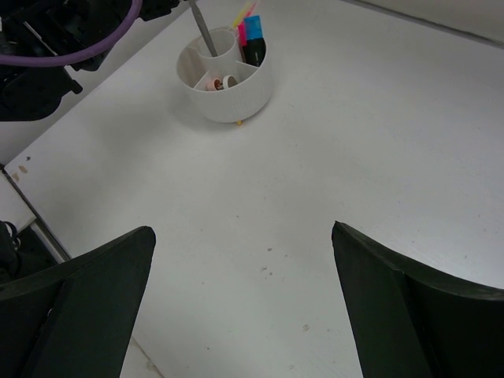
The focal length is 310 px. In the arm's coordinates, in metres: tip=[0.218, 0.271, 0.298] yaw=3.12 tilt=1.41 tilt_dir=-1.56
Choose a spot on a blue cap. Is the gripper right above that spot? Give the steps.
Blue cap: pixel (253, 23)
Where the gripper would land: (295, 317)
Error right in the image ≈ -0.021 m
Error up in the image ≈ 0.396 m
Image right, in the arm's axes = (cos(yaw), sin(yaw)) = (cos(3.12), sin(3.12)) = (-1.000, 0.022)
Image up, in the arm's axes = (-sin(yaw), cos(yaw)) = (-0.022, -1.000)
Move = error right × image right + error up × image up = -0.021 × (-1.000, 0.022) + 0.396 × (-0.022, -1.000) = (0.012, -0.396) m
Target = tip + move = (0.218, 0.271) + (0.012, -0.396) = (0.230, -0.125) m
Length of the move = √(0.012² + (-0.396)²) = 0.396 m
Lined up (within 0.02 m)? 0.396 ≥ 0.02, so no
